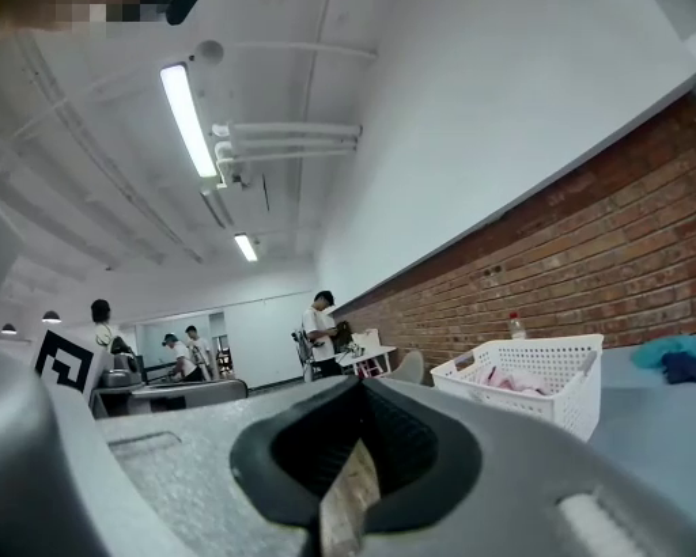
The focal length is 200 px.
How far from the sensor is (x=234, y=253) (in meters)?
4.532

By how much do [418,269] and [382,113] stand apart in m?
1.251

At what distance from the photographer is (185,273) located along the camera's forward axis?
3989 millimetres

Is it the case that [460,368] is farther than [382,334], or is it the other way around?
[382,334]

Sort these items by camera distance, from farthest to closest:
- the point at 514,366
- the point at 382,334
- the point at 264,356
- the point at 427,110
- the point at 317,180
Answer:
the point at 264,356
the point at 317,180
the point at 382,334
the point at 427,110
the point at 514,366

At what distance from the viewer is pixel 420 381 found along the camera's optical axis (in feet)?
4.130

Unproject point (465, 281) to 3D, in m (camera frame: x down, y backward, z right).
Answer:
(0.021, -1.108, 0.693)

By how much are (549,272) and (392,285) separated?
1389mm

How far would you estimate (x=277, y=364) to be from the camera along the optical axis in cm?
413.8

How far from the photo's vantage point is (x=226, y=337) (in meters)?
3.984

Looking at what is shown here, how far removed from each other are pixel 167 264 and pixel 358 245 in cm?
451.2

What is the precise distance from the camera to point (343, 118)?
1.844 metres

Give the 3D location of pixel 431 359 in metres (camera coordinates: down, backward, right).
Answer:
(0.659, -1.526, 0.673)

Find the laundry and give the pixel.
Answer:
(503,378)

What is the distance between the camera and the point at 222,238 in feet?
12.451

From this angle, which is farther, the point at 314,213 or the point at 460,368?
the point at 314,213

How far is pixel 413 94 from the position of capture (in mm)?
962

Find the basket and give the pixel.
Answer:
[537, 375]

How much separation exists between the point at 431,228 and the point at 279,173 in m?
2.293
